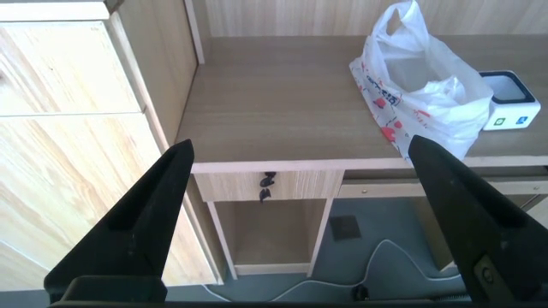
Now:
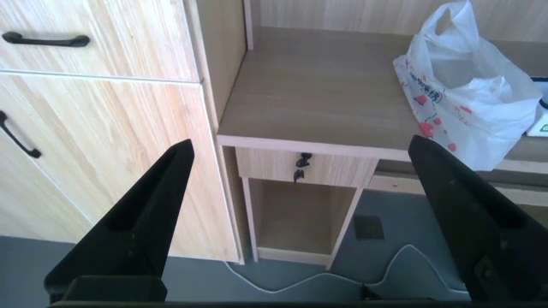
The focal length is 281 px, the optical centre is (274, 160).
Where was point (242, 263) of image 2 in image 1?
[221, 283]
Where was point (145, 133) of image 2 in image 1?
[89, 170]
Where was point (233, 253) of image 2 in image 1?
[209, 275]
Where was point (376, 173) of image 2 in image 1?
[344, 182]
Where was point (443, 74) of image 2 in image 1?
[399, 74]
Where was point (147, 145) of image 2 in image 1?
[94, 182]
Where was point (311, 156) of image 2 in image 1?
[275, 174]
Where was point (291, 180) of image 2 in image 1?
[258, 199]
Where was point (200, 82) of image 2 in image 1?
[142, 111]
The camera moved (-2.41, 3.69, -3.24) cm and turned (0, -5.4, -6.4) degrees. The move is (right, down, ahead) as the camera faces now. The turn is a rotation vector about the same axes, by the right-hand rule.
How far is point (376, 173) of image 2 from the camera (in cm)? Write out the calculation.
In image 1: (344, 182)
Lens distortion: small
With the camera's turn undone = (344, 182) rotated by (0, 5.4, 6.4) degrees = (370, 192)
Disparity in y = 192 - 173 = 19 px
Pixels from centre = 192 - 160 = 32 px
Depth = (focal length · move down - pixels from centre · move ahead) / disparity = (281 · 3.69 - 32 · (-3.24)) / 19 = (1036.89 - (-103.68)) / 19 = 1140.57 / 19 = 60.0 cm
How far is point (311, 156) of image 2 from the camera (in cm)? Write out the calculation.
In image 1: (275, 174)
Lens distortion: small
With the camera's turn undone = (275, 174) rotated by (0, 5.4, 6.4) degrees = (300, 176)
Disparity in y = 176 - 156 = 20 px
Pixels from centre = 176 - 160 = 16 px
Depth = (focal length · move down - pixels from centre · move ahead) / disparity = (281 · 3.69 - 16 · (-3.24)) / 20 = (1036.89 - (-51.84)) / 20 = 1088.73 / 20 = 54.4 cm
